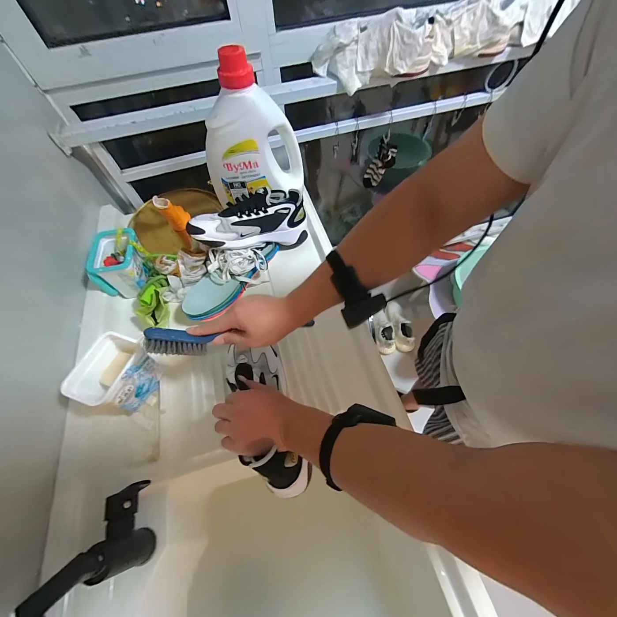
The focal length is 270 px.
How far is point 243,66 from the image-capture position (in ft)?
1.668

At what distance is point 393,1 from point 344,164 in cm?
102.1

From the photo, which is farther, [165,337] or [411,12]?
[411,12]

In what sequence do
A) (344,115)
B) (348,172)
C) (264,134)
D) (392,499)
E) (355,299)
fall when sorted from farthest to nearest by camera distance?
(348,172) > (344,115) > (264,134) > (355,299) > (392,499)

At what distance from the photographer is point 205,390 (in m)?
0.572

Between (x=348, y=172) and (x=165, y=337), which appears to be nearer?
(x=165, y=337)

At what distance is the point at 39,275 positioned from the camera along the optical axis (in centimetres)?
81.1

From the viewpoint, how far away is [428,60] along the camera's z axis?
28.11 inches

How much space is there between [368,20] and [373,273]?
0.757 m

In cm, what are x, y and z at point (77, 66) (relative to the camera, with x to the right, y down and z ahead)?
(-56.8, -59.5, 66.9)

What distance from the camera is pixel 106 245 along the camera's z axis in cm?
65.2

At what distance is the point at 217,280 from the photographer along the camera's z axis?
64.9 centimetres

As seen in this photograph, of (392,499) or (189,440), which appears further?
(189,440)

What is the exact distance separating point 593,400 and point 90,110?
3.821 feet

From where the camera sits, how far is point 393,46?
0.676m

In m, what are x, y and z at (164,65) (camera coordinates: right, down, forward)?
(-0.391, -0.663, 0.741)

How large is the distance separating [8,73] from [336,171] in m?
1.611

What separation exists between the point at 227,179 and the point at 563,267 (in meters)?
0.646

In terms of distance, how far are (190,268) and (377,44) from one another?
72.3 cm

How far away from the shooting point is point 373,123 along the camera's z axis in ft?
2.888

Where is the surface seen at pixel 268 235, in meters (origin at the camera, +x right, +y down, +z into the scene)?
(-0.099, -0.183, 0.676)

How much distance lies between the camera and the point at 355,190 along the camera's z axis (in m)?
2.042

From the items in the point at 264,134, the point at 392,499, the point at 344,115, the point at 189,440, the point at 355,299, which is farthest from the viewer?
the point at 344,115
